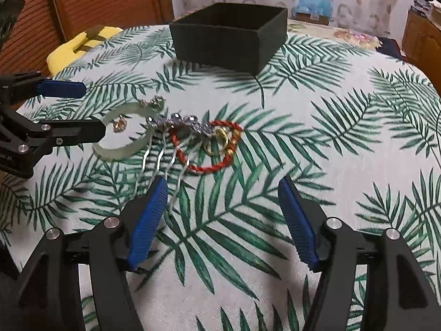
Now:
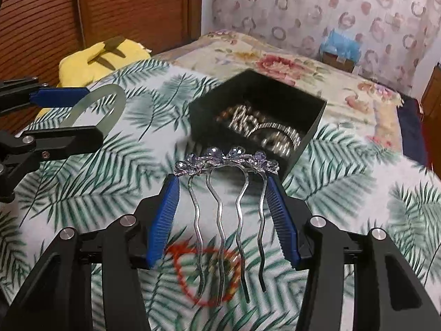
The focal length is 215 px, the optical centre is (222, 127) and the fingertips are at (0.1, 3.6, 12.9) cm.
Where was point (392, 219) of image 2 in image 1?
[378, 90]
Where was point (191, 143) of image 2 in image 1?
[177, 61]
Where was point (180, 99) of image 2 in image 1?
[163, 41]
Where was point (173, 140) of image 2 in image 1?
[161, 63]
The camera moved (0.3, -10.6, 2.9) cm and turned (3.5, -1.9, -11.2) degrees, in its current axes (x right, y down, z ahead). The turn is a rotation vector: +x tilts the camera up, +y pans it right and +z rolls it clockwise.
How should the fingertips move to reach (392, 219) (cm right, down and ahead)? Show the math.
Same point in image 1: (378, 90)
Lens distortion: too large to triangulate
Estimated depth: about 17.9 cm
Right of the camera: about 20.4 cm
Down from the camera: about 11.1 cm
Offset = (right, down, depth) - fingertips = (20.4, 11.1, 17.9) - (0.1, 3.6, 12.9) = (20.3, 7.5, 5.0) cm
Between the fingers? no
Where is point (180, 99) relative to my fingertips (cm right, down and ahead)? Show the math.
Same point in image 1: (163, 41)
Lens distortion: too large to triangulate
Estimated depth: about 34.5 cm
Right of the camera: about -6.9 cm
Down from the camera: about -4.5 cm
Offset = (right, down, depth) - fingertips = (-6.9, -4.5, 34.5) - (0.1, 3.6, 12.9) = (-7.0, -8.1, 21.6) cm
Between the fingers? no
